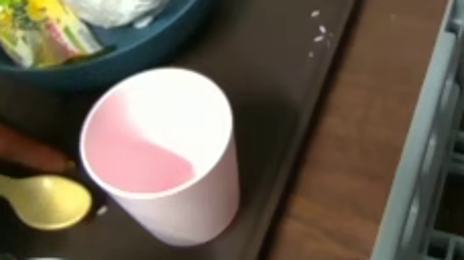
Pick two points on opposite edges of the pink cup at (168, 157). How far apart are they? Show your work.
True size ~ 7.2 cm
Edge pixels: (122, 204), (227, 99)
Size in the image = sqrt((227 - 122)**2 + (204 - 99)**2) = 148 px
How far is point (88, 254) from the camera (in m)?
0.380
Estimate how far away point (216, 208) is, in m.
0.351
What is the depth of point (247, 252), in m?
0.373
